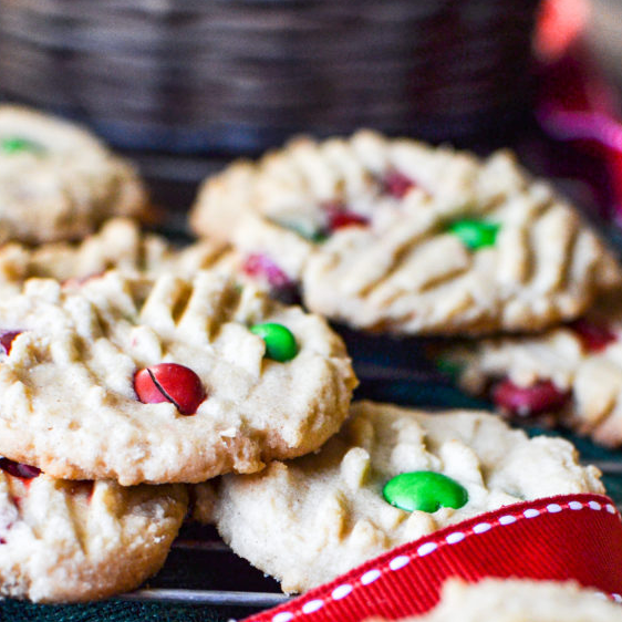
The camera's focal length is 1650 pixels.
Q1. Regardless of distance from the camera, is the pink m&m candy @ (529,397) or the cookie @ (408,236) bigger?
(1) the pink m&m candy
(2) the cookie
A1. (2)

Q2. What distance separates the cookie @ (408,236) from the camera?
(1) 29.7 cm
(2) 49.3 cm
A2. (1)

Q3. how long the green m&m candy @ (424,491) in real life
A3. 1.3 cm

